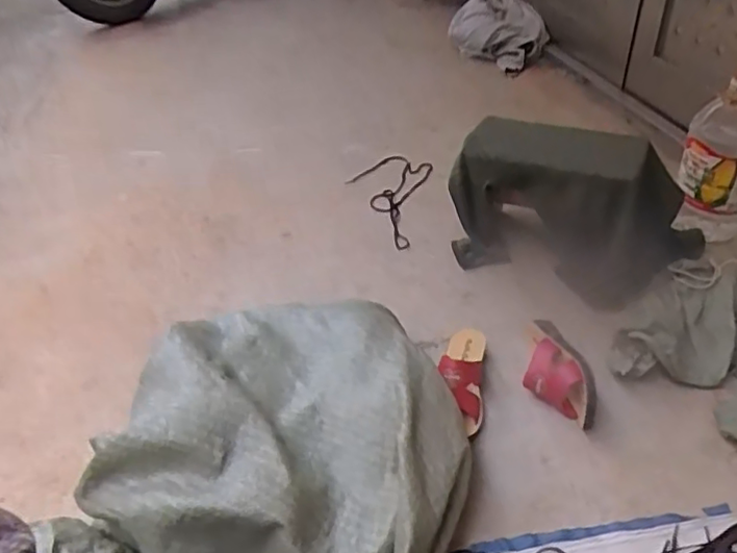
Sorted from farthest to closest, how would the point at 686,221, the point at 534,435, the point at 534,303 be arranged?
the point at 686,221
the point at 534,303
the point at 534,435

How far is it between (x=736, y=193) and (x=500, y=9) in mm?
1440

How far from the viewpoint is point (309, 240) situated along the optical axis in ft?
4.695

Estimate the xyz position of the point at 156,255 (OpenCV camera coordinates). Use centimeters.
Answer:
(-49.0, -4.8, 148.4)

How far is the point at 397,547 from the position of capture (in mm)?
733

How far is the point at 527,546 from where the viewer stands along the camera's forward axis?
821 mm

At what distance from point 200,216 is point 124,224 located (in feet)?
0.700

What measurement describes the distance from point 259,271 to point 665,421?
2.905 feet

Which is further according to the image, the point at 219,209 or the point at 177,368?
the point at 219,209

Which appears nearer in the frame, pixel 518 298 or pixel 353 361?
pixel 353 361

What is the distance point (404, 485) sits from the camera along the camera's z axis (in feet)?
2.465

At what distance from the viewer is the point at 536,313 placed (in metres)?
1.134

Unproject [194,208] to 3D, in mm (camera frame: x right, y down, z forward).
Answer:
(-417, -162, 1529)

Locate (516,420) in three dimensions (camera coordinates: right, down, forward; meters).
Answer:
(0.237, 0.229, 0.990)

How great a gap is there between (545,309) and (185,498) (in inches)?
26.69

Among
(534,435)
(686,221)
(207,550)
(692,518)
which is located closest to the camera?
(207,550)

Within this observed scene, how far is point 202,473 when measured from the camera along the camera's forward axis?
0.745 m

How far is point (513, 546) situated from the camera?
823 millimetres

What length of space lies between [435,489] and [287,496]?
7.07 inches

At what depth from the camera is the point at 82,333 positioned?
51.97 inches

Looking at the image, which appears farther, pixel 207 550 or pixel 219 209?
pixel 219 209

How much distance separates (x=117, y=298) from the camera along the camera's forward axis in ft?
4.558

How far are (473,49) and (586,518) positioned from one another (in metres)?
1.815
